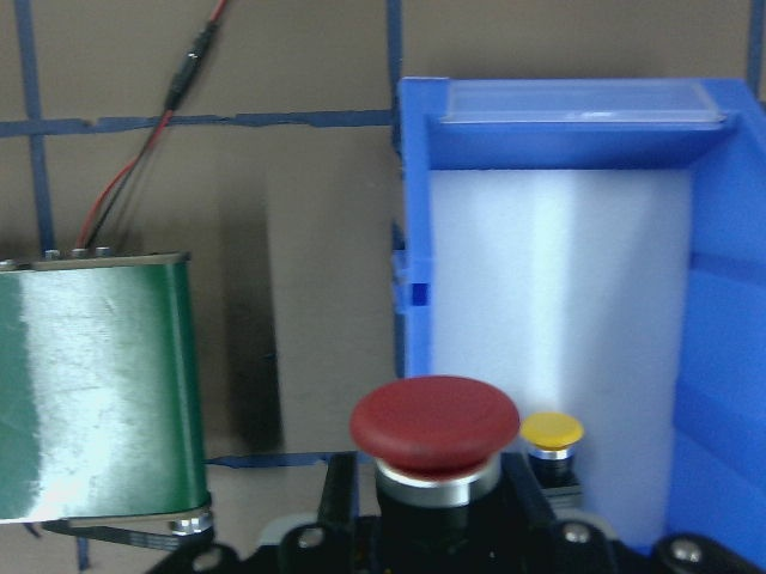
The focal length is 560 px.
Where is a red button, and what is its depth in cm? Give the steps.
Location: (429, 425)
Endpoints: (351, 425), (518, 425)
Size in pixels = 518 - 351 = 167 px
Physical size: about 4.0 cm
Depth = focal length * physical size / size in pixels = 560 * 4.0 / 167 = 13.4 cm
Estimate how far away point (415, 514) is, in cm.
12.7
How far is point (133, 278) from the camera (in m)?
0.31
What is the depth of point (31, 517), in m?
0.33
